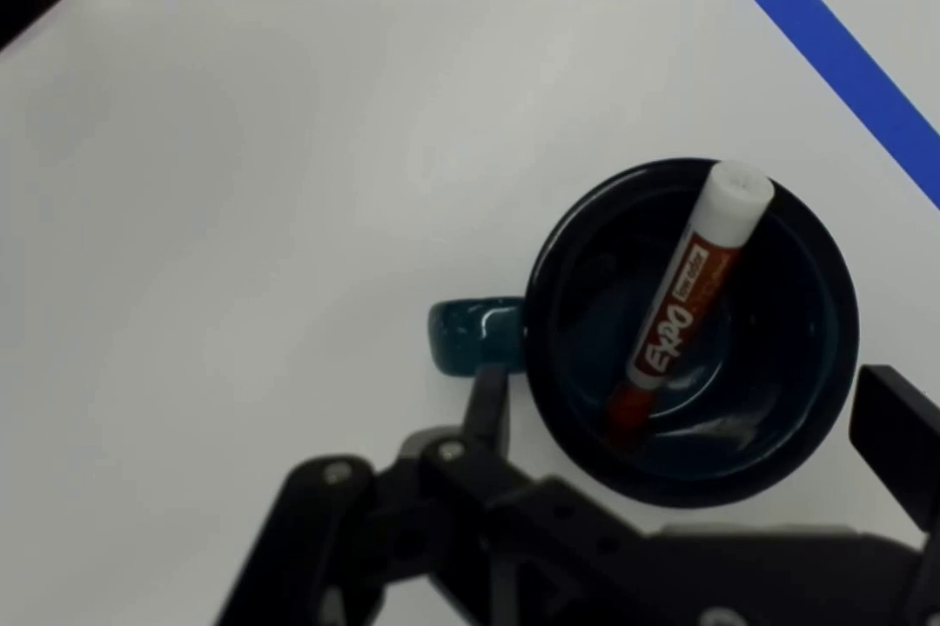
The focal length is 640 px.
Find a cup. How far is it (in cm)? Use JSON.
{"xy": [749, 398], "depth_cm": 21.6}
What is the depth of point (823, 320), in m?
0.192
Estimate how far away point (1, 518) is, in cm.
26.0
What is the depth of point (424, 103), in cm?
26.9
